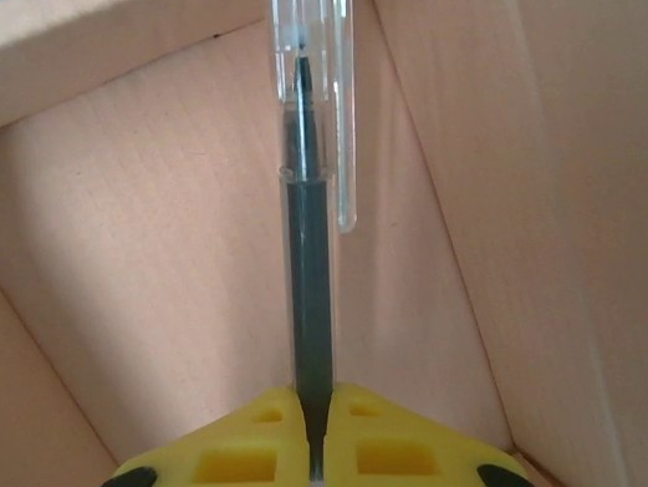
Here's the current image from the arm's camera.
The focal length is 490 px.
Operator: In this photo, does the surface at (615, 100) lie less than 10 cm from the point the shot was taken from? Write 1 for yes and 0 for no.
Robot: 1
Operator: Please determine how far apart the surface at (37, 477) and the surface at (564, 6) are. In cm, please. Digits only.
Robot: 11.7
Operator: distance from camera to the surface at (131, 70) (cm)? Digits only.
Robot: 9.6
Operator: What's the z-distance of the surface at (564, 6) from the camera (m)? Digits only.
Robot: 0.068
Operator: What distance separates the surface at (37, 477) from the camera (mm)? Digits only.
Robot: 89
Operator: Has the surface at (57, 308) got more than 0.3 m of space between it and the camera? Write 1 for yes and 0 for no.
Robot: 0
